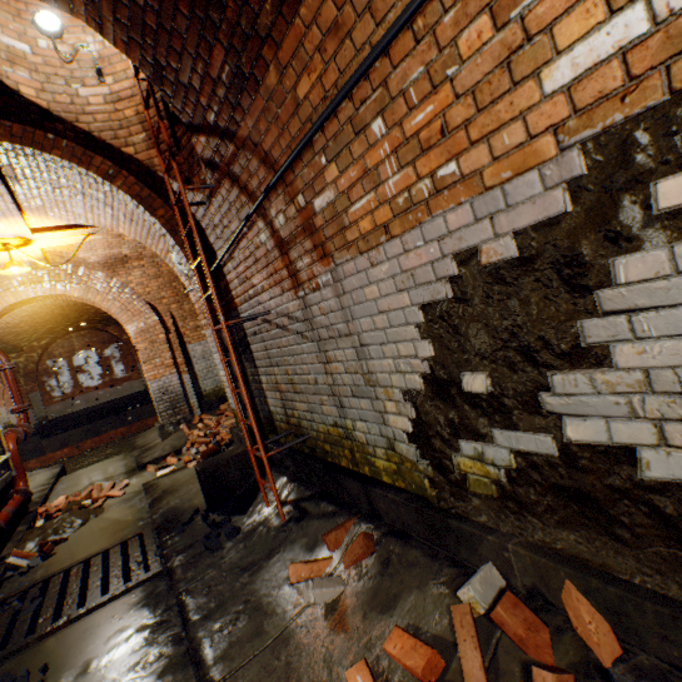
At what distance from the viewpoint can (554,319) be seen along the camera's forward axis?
4.86ft

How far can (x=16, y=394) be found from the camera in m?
9.29

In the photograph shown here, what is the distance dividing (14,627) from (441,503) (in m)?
4.33

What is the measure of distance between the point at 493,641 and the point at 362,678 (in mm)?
673

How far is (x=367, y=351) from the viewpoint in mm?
2639

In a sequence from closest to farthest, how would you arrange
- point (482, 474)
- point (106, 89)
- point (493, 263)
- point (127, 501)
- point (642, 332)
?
point (642, 332) < point (493, 263) < point (482, 474) < point (106, 89) < point (127, 501)

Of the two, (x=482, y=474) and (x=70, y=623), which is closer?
(x=482, y=474)

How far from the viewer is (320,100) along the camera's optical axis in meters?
2.13

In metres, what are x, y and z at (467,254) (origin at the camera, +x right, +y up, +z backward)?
(0.55, 0.38, -1.72)

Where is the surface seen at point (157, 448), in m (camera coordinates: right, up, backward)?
(-4.23, -2.47, -9.45)

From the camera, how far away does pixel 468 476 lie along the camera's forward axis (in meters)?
2.12

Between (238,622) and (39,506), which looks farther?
(39,506)

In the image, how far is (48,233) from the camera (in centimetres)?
705

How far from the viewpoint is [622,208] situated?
1.18 m

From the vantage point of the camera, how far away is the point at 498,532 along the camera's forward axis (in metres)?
2.01

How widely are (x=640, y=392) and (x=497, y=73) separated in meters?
1.20

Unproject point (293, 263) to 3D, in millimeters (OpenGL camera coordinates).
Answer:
(-368, 610, -3120)

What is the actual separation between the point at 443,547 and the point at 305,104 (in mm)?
2675

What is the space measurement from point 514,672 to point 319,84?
2873 mm

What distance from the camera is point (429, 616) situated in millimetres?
2106

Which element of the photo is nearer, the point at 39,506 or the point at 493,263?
the point at 493,263

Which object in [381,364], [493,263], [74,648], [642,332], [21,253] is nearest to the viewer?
[642,332]

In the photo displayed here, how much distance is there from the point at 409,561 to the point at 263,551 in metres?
1.61
